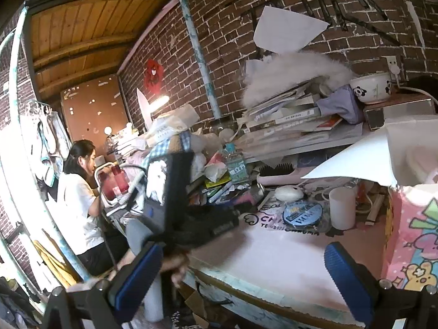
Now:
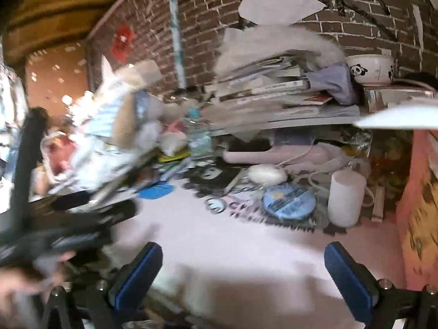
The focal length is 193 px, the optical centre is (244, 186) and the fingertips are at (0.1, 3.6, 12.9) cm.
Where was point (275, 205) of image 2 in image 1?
[291, 216]
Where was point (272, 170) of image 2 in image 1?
[291, 191]
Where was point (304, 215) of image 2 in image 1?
[311, 223]
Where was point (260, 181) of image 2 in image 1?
[282, 200]
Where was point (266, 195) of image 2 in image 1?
[286, 210]
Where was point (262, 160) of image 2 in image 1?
[286, 181]
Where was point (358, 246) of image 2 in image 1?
[350, 243]
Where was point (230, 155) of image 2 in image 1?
[262, 179]
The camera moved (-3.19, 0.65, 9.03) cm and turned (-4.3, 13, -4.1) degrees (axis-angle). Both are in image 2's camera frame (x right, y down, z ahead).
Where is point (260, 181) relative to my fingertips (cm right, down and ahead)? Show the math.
Match in image 1: (282, 200)
Lens distortion: too large to triangulate
Depth: about 26.5 cm
Right of the camera = (x - centre x) * depth / focal length = (260 - 244) * 26.5 / 193 = 2.2 cm
Down from the camera = (y - centre y) * depth / focal length = (181 - 186) * 26.5 / 193 = -0.7 cm
Offset = (right, down, depth) - fingertips = (2.2, -0.7, 26.5) - (0.1, 3.6, 12.9) = (2.1, -4.3, 13.6) cm
Between the fingers? no
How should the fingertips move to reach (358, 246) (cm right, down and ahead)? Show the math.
Match in image 1: (350, 243)
Lens distortion: significant, but it mostly cancels in the depth
Without the rotation = (350, 243) rotated by (4.3, -13, 4.1) degrees = (294, 228)
Parallax in x = 294 - 358 = -64 px
Pixels from centre = 294 - 244 = 50 px
Depth = (focal length * move right - pixels from centre * move ahead) / parallax = (193 * (-3.19) - 50 * 9.03) / (-64) = (-615.67 - 451.5) / (-64) = -1067.17 / (-64) = 16.7 cm
Right of the camera: about 11.8 cm
Down from the camera: about 6.1 cm
Offset = (right, down, depth) - fingertips = (11.8, 6.1, 16.7) - (0.1, 3.6, 12.9) = (11.7, 2.5, 3.8) cm
Between the fingers? no
